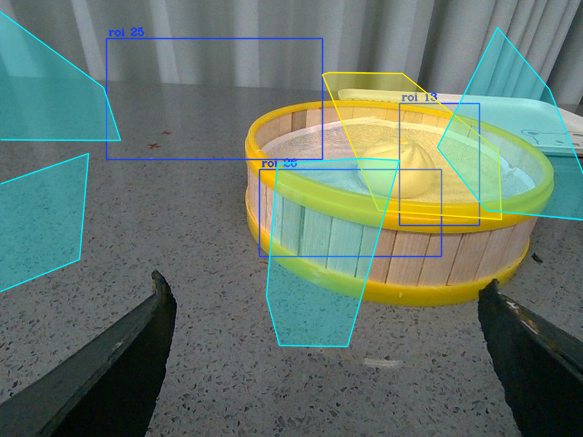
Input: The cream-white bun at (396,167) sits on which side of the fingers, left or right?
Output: right
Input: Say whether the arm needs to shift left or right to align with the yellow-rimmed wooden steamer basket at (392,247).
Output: right
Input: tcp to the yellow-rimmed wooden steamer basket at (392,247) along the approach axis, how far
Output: 0.079 m
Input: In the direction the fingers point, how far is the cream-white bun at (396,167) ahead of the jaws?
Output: 0.173 m
